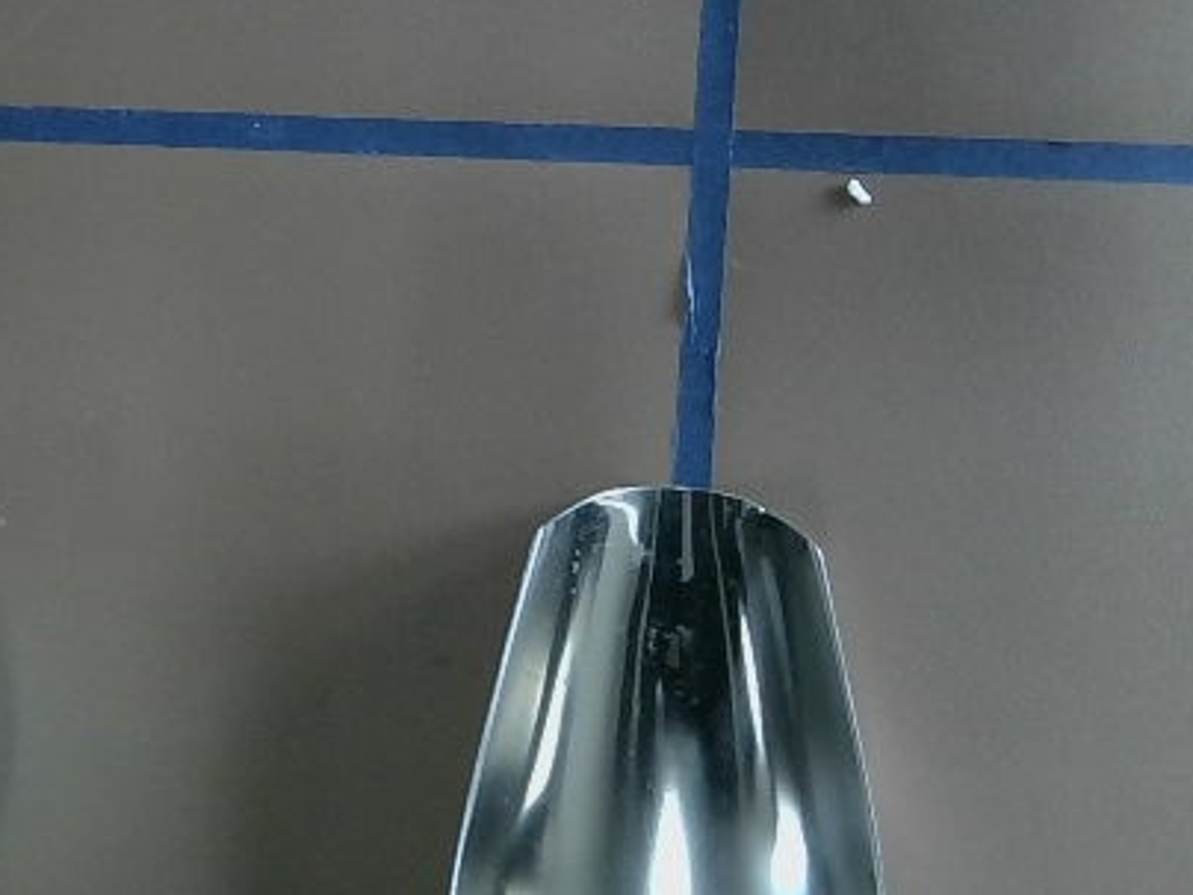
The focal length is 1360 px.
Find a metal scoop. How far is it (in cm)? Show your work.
Pixel: (665, 872)
Endpoints: (470, 791), (866, 791)
Apparent size = 866 − 470 = 396 px
Real size ≈ 9.2 cm
Distance = focal length × real size / apparent size = 1360 × 9.2 / 396 = 31.6 cm
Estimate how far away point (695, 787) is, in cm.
32.0
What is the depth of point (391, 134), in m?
0.368
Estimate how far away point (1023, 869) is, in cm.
33.8
